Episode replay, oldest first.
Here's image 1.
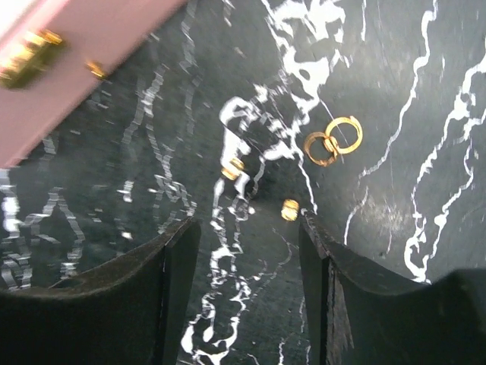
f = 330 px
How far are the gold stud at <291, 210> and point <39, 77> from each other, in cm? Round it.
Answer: 16
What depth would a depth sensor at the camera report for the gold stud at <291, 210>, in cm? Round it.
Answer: 22
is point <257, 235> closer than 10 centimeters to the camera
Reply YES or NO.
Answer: NO.
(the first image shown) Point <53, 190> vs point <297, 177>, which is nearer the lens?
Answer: point <297, 177>
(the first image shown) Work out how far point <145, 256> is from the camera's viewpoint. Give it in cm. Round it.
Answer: 10
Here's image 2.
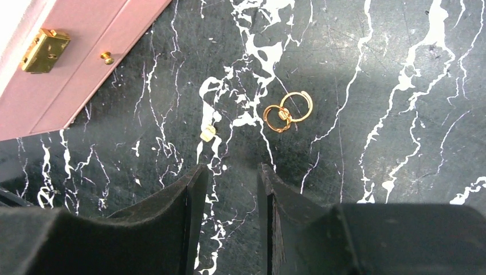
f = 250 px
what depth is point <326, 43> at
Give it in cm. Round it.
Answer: 16
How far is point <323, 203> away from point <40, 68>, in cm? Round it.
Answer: 22
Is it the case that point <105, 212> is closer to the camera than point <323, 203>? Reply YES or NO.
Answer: NO.
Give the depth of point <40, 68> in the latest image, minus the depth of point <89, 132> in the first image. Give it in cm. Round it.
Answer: -8
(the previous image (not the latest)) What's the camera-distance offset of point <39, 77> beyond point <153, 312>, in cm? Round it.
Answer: 9
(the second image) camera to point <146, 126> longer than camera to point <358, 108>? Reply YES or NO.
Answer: YES.
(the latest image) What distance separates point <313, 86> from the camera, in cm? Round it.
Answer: 17
